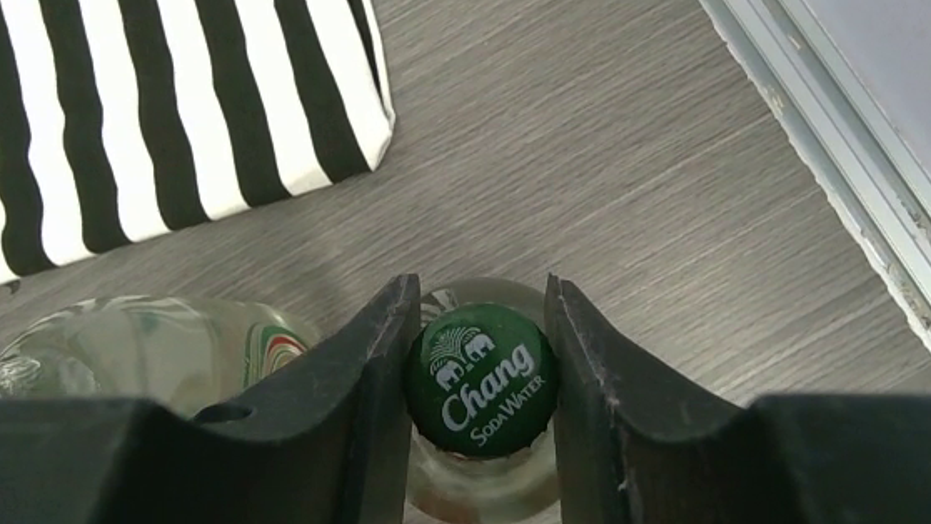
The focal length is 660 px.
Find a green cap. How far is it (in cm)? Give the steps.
Position in the image: (479, 372)
Opposite edges: (481, 304), (481, 458)
Size in the image = 458 − 304 = 154 px
Actual size ≈ 2.5 cm
Depth = focal length × actual size / size in the image = 660 × 2.5 / 154 = 10.7 cm
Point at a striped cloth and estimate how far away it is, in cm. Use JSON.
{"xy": [176, 65], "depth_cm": 30.5}
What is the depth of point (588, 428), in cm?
8.6
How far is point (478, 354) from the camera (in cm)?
11.0
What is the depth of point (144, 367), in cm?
16.5
